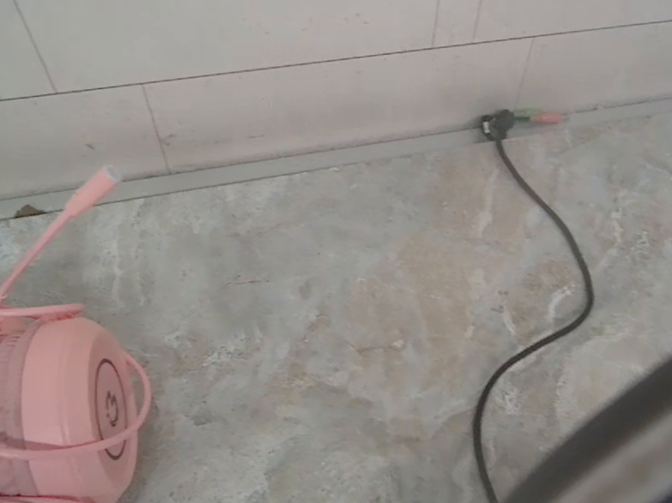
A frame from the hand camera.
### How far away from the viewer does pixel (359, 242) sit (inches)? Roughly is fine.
approx. 18 inches

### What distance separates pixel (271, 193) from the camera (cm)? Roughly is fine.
approx. 49 centimeters

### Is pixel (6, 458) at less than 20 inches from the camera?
yes

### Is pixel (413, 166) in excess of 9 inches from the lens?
yes

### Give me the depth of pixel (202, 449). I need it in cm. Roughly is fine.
approx. 37 centimeters

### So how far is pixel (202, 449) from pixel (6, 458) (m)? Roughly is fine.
approx. 0.12 meters

